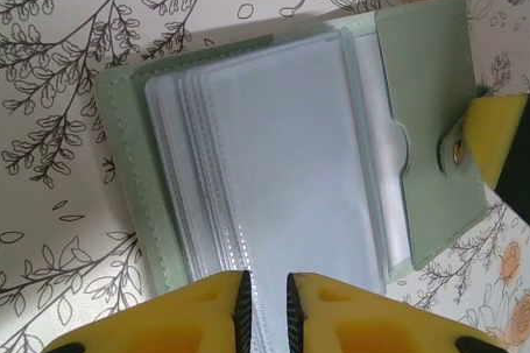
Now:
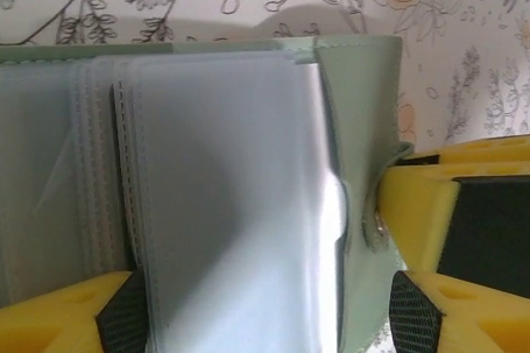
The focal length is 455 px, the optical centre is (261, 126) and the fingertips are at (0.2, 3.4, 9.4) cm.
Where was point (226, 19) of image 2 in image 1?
[241, 23]
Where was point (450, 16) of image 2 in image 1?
[477, 22]
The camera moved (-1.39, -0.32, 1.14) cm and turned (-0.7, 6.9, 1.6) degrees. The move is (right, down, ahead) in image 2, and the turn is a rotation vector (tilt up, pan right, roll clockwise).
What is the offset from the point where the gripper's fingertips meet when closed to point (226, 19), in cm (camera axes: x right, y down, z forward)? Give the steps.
Same point in image 1: (241, 23)
Lens distortion: small
With the camera's turn undone = (241, 23) rotated by (0.7, -6.9, -1.6) degrees = (182, 17)
Shift in x = 182 - 226 = -44 px
Pixels from centre = 182 - 261 = -79 px
Depth = (focal length * move right - pixels from centre * move ahead) / shift = (455 * (-1.39) - (-79) * 1.14) / (-44) = (-632.45 - (-90.06)) / (-44) = -542.39 / (-44) = 12.3 cm
Right of the camera = (x - centre x) * depth / focal length = (226 - 261) * 12.3 / 455 = -0.9 cm
Down from the camera = (y - centre y) * depth / focal length = (19 - 126) * 12.3 / 455 = -2.9 cm
From the fingertips = (right, down, depth) - fingertips = (-0.9, -2.9, 12.3) - (0.2, 3.4, 9.4) = (-1.1, -6.3, 2.9) cm
Between the fingers? no
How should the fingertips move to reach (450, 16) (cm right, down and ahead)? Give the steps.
Same point in image 1: (477, 22)
Lens distortion: small
With the camera's turn undone = (477, 22) rotated by (0.7, -6.9, -1.6) degrees = (411, 16)
Shift in x = 411 - 450 = -39 px
Pixels from centre = 411 - 261 = 150 px
Depth = (focal length * move right - pixels from centre * move ahead) / shift = (455 * (-1.39) - 150 * 1.14) / (-39) = (-632.45 - 171) / (-39) = -803.45 / (-39) = 20.6 cm
Right of the camera = (x - centre x) * depth / focal length = (450 - 261) * 20.6 / 455 = 8.6 cm
Down from the camera = (y - centre y) * depth / focal length = (16 - 126) * 20.6 / 455 = -5.0 cm
From the fingertips = (right, down, depth) - fingertips = (8.6, -5.0, 20.6) - (0.2, 3.4, 9.4) = (8.4, -8.4, 11.2) cm
Between the fingers? no
